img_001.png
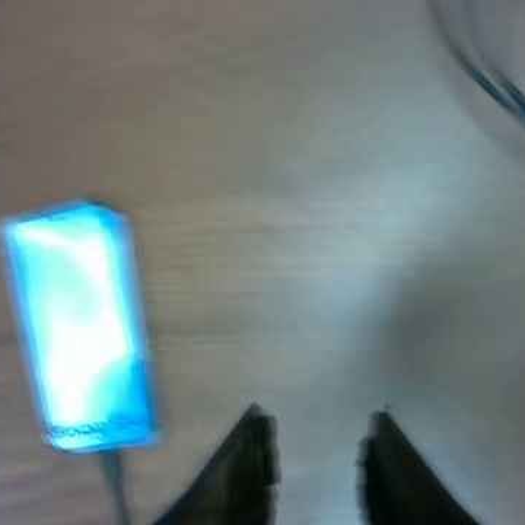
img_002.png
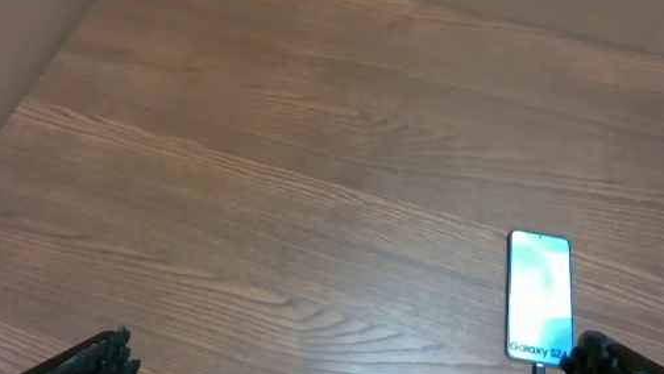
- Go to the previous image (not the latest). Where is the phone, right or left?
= left
